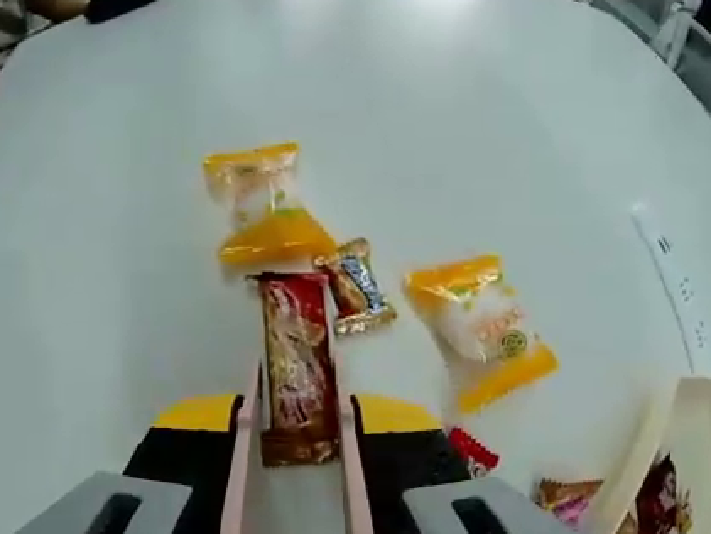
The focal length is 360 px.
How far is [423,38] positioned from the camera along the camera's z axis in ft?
0.92

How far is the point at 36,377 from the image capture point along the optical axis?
12.0cm

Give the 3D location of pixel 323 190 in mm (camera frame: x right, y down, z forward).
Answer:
(-17, -42, 190)

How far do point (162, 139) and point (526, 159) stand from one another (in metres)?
0.25

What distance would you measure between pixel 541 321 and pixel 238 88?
24.4 centimetres

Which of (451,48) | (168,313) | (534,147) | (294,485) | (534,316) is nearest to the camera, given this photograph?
(294,485)

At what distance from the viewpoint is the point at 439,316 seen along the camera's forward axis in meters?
0.16

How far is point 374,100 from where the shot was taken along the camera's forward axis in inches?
8.97

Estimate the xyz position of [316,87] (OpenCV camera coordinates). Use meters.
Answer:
(-0.024, -0.126, 0.228)

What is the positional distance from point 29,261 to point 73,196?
5.0 cm

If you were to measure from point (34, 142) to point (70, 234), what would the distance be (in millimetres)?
115

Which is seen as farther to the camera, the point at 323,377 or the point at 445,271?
the point at 445,271

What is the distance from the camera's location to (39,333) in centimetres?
13.0

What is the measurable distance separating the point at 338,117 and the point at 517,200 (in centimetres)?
12.6

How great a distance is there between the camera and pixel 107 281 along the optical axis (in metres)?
0.15

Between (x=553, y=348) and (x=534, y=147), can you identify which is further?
(x=534, y=147)

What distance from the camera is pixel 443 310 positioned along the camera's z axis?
0.509ft

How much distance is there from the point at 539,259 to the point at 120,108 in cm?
30.0

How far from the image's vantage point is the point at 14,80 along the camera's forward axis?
21.1 cm

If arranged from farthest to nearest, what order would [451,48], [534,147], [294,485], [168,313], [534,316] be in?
[451,48] → [534,147] → [534,316] → [168,313] → [294,485]

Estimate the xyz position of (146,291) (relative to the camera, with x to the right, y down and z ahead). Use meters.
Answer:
(-0.100, 0.014, 0.151)

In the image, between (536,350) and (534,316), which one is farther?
(534,316)

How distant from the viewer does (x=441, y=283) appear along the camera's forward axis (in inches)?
6.35
